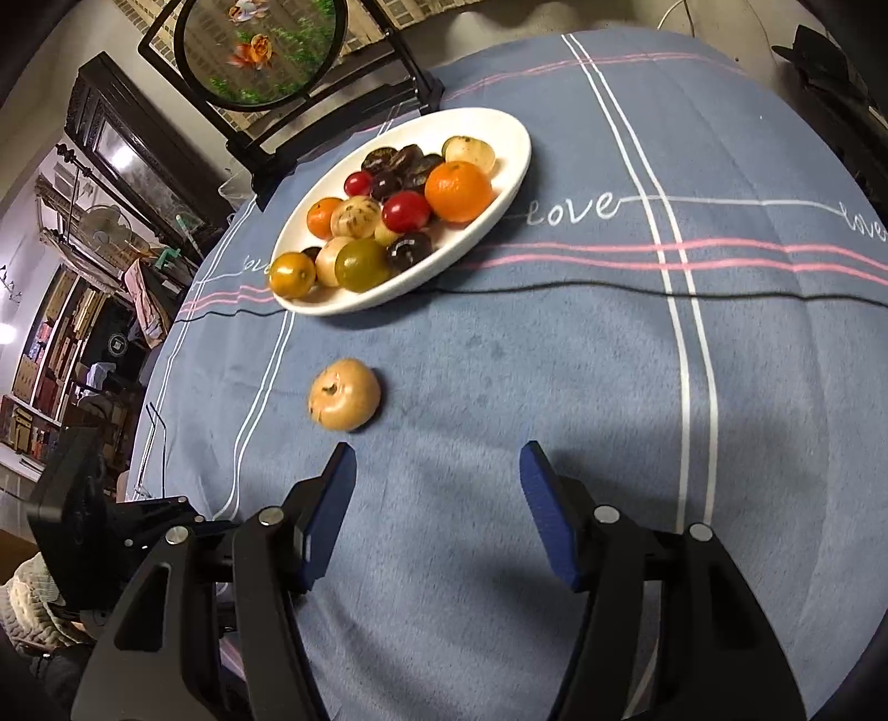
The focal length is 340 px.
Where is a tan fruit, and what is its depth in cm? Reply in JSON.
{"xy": [344, 394], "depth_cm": 18.8}
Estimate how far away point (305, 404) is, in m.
0.24
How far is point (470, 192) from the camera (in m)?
0.20
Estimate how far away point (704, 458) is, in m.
0.11
